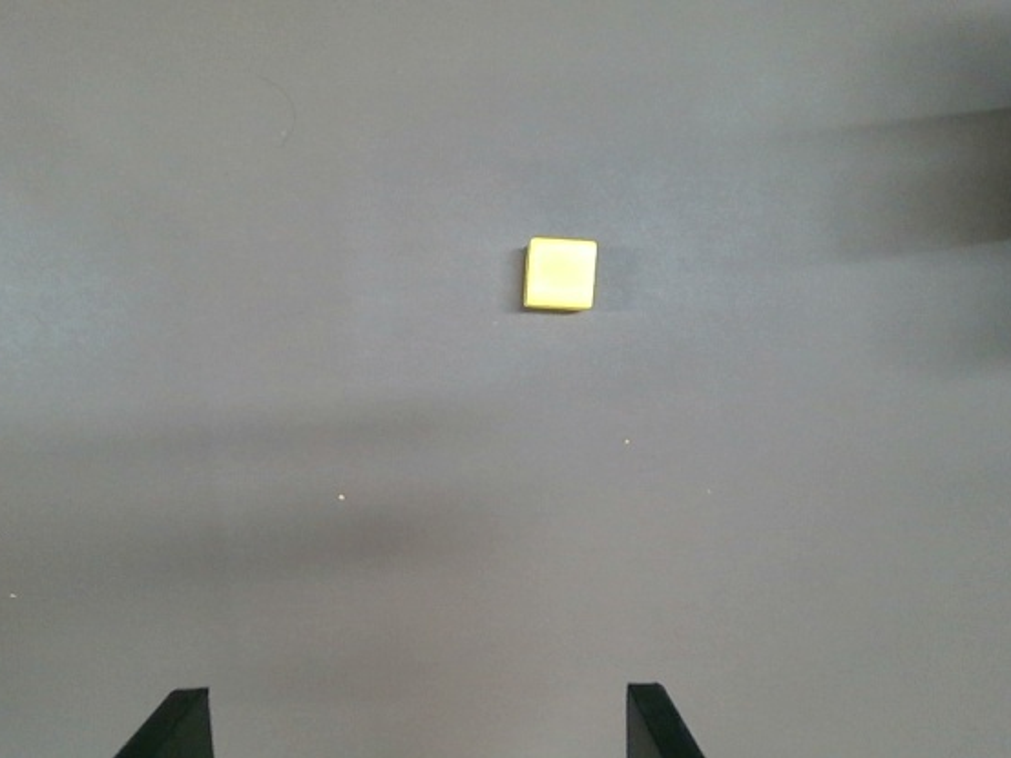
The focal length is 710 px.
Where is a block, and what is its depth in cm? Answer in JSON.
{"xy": [559, 274], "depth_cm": 53.1}
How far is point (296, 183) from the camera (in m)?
0.57
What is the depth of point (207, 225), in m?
0.57
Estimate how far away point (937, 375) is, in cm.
57.3
